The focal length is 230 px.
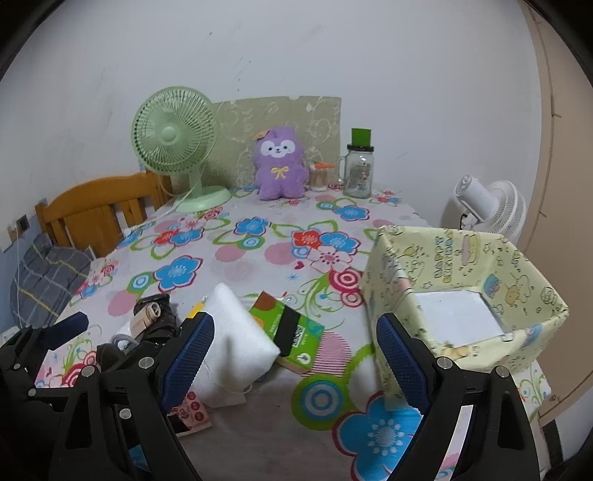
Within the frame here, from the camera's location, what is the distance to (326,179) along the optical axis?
2.023 ft

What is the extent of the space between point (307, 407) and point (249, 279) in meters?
0.19

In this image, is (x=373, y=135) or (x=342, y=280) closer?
(x=342, y=280)

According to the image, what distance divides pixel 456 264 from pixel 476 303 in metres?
0.07

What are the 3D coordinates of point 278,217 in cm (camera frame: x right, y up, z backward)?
(-3.3, 7.6, -48.1)

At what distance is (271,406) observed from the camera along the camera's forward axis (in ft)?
0.53

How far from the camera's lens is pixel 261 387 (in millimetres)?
179

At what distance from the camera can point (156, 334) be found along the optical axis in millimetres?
175

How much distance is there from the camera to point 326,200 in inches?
22.06

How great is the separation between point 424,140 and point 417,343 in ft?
2.54

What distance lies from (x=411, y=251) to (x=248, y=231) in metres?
0.30

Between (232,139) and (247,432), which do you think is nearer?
(247,432)

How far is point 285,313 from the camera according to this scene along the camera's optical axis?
0.21 meters

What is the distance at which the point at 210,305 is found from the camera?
0.17 m

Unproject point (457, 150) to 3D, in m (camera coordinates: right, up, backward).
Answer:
(0.593, 0.377, -0.609)

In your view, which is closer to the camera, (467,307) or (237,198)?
(467,307)

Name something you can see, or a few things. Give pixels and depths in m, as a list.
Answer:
- yellow box (463, 289): 0.242 m
- white pouch (234, 348): 0.147 m

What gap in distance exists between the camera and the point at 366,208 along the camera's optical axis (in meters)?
0.52
